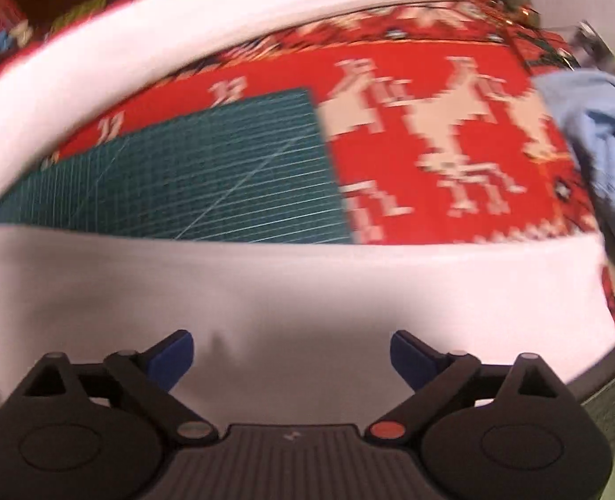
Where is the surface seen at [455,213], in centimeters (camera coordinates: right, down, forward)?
(11.6, -2.9, 23.9)

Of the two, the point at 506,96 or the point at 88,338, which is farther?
the point at 506,96

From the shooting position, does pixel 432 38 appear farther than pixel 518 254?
Yes

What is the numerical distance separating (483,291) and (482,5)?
38.7 centimetres

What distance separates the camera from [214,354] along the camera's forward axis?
0.687 feet

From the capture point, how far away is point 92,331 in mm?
210

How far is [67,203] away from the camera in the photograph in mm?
244

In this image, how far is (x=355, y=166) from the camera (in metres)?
0.25

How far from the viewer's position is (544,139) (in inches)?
10.17

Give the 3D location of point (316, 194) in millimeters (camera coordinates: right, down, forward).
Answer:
(7, -41, 243)

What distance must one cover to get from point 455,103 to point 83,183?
353mm

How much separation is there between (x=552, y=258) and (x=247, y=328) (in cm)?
25.7

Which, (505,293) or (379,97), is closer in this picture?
(505,293)

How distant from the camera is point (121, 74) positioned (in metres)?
0.27

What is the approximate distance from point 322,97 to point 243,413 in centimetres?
25.7

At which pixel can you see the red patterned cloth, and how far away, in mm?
[460,96], 266 mm

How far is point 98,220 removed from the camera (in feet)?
0.78

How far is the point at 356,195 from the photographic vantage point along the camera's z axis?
24.2 centimetres
